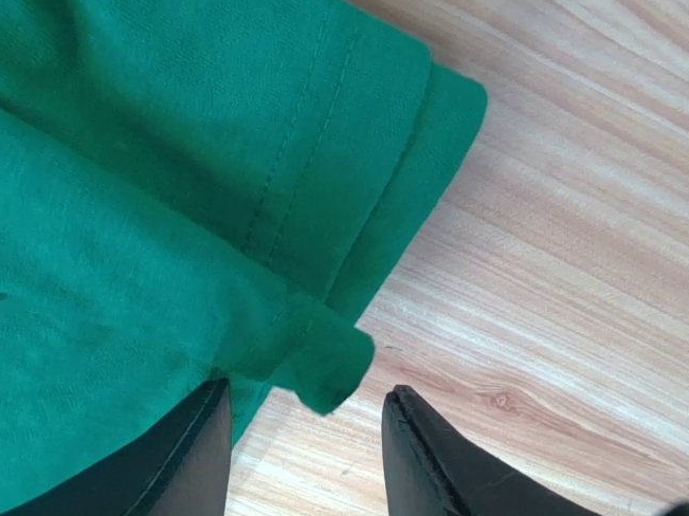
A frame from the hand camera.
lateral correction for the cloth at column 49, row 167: left
